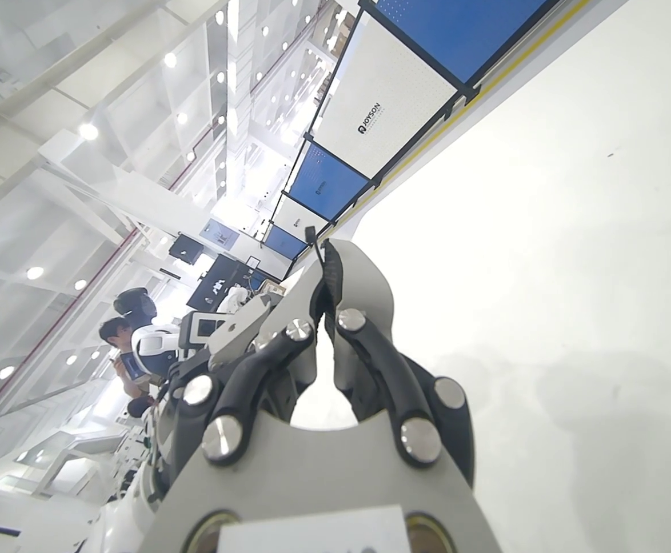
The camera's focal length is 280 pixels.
* **lens-to-pixel (191, 63) distance:** 16 ft.
* **camera depth of pixel (382, 233):** 2 ft.
* **pixel (58, 373) camera range:** 17 ft.
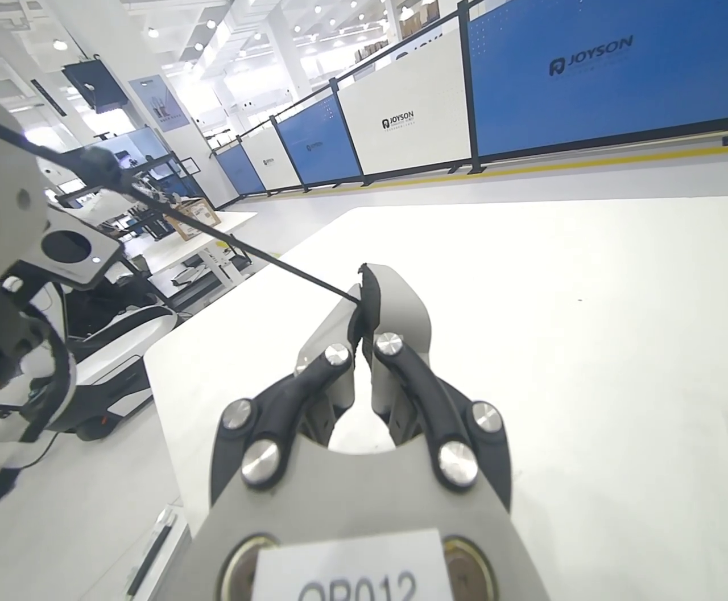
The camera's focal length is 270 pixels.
* **lens-to-pixel (265, 222) distance:** 11 ft.
* **camera depth of pixel (88, 447):** 5 ft.
* **pixel (522, 97) camera range:** 6 ft.
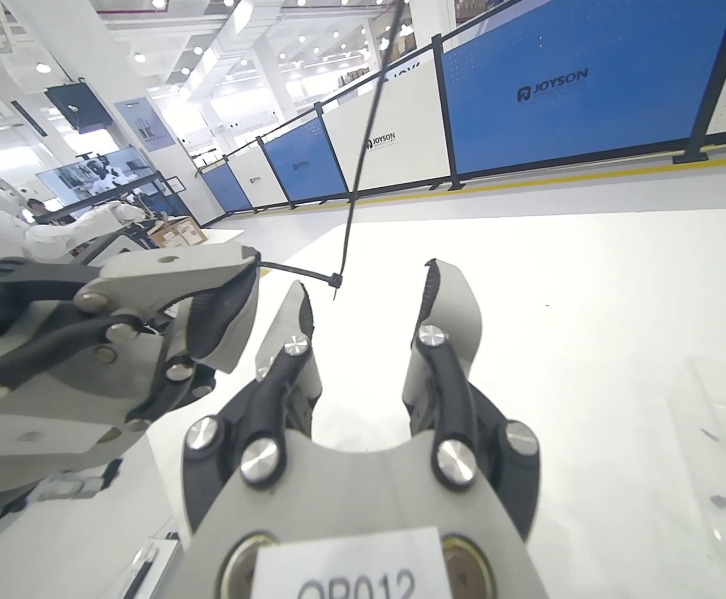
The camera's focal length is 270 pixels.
* **lens-to-pixel (429, 53) distance:** 7 ft.
* **camera depth of pixel (472, 68):** 6 ft.
* **the fence panels at (566, 96) camera range:** 5 ft.
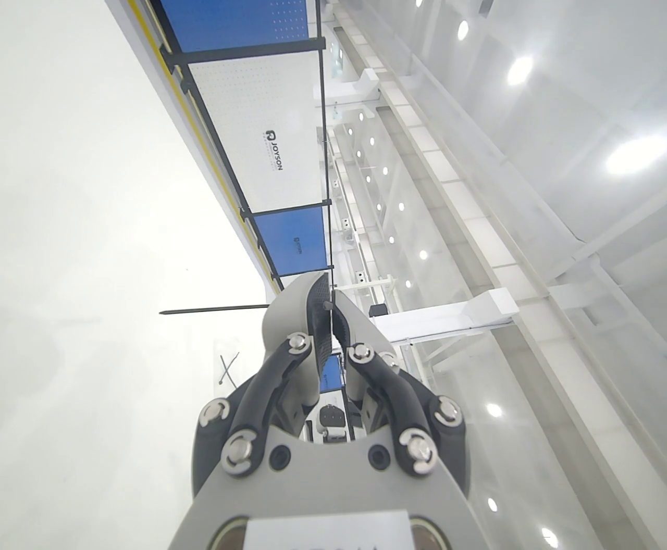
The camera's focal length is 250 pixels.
* **lens-to-pixel (153, 46) distance:** 4 ft.
* **camera depth of pixel (241, 149):** 7 ft.
* **pixel (302, 212) camera range:** 9 ft.
